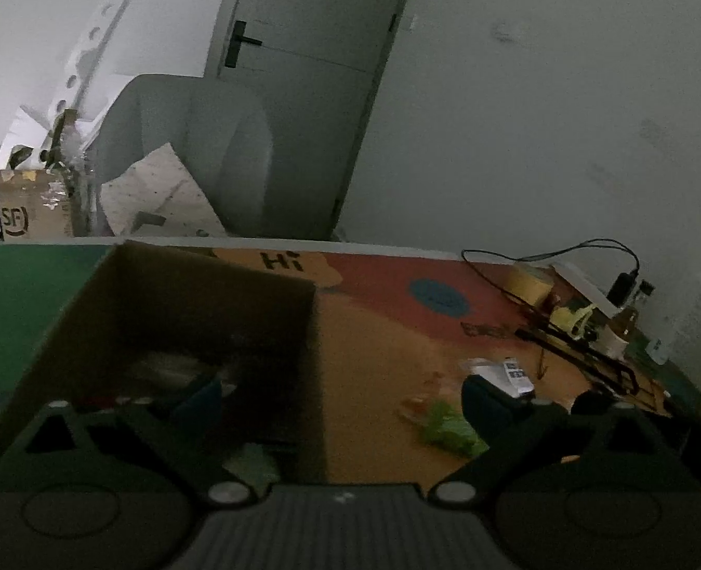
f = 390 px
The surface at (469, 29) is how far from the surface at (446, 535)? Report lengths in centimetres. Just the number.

163.0

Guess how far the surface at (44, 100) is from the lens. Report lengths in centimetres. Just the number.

117.3

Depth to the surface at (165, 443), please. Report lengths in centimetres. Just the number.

7.3

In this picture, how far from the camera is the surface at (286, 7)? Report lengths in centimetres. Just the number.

144.8

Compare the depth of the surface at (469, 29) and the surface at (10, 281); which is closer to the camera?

surface at (10, 281)

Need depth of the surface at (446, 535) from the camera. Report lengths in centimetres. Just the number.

4.8

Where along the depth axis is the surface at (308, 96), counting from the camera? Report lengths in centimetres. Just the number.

176.2

